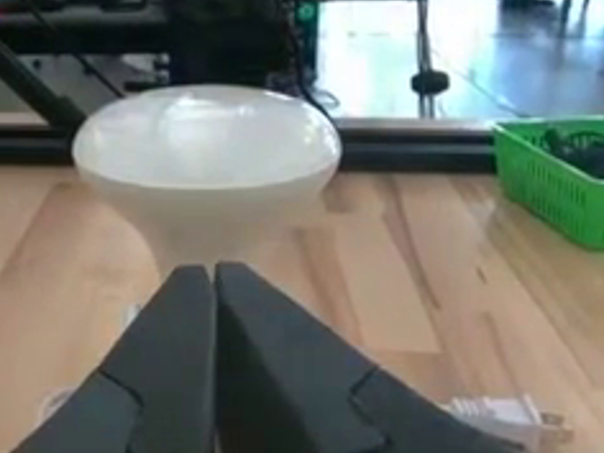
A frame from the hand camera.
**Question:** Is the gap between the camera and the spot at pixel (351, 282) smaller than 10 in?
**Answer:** No

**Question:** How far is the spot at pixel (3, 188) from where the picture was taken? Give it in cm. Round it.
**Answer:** Somewhere near 69 cm.

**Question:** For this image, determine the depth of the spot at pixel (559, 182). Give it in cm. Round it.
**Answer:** Approximately 65 cm.

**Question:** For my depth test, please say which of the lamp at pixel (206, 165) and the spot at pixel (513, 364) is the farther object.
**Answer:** The spot at pixel (513, 364), by depth.

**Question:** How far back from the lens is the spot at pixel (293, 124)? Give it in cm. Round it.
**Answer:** It's about 29 cm away.

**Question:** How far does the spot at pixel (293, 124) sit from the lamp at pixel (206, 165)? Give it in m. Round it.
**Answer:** It's about 0.04 m.

